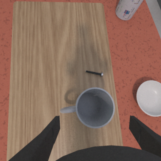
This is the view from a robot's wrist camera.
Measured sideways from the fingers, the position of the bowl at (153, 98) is 0.203 metres to the right.
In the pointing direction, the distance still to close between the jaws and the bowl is 0.196 metres.
